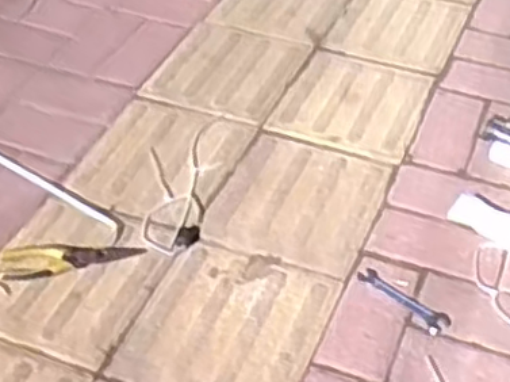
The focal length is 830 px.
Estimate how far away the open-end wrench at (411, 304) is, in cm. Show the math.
Edges: (365, 268), (444, 328)
Actual size across the line of sight: about 13.7 cm
Apparent size = sqrt((444 - 365)^2 + (328 - 268)^2) = 99 px
Depth = focal length * actual size / apparent size = 830 * 13.7 / 99 = 114.9 cm
